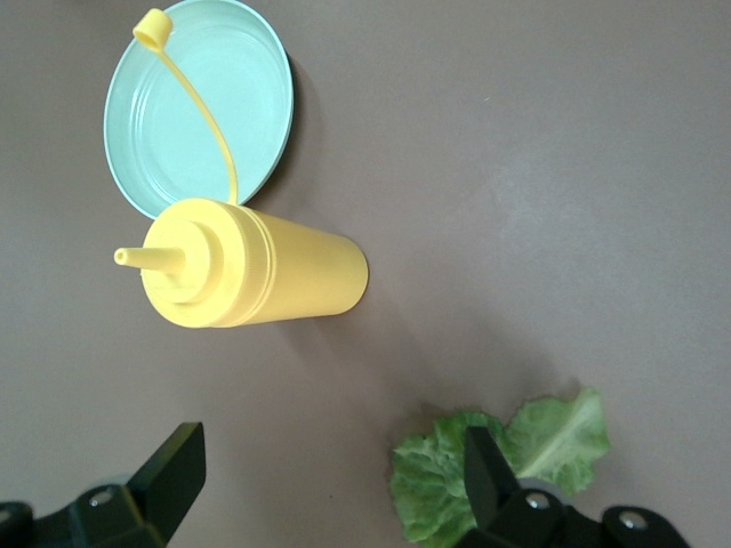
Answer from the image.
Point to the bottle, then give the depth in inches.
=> 257,277, 8 inches
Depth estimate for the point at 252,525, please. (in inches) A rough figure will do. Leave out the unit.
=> 15
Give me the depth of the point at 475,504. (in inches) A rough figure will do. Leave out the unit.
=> 5
